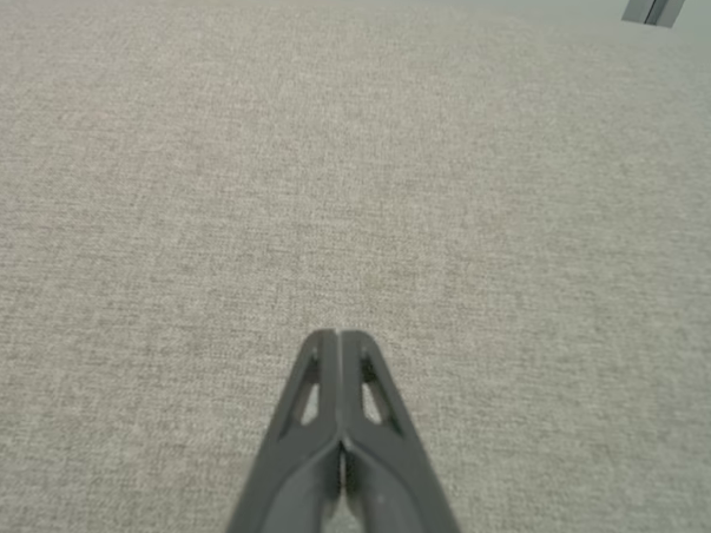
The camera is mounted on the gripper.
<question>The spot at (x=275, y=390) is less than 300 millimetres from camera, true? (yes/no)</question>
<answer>yes</answer>
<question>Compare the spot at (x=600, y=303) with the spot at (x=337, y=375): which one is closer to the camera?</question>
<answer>the spot at (x=337, y=375)</answer>
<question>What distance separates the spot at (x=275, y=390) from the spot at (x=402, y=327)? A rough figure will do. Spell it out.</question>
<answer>forty-one millimetres</answer>
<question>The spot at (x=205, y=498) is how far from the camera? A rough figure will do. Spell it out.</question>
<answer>one hundred twenty-nine millimetres</answer>
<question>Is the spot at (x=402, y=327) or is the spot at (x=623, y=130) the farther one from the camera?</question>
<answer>the spot at (x=623, y=130)</answer>
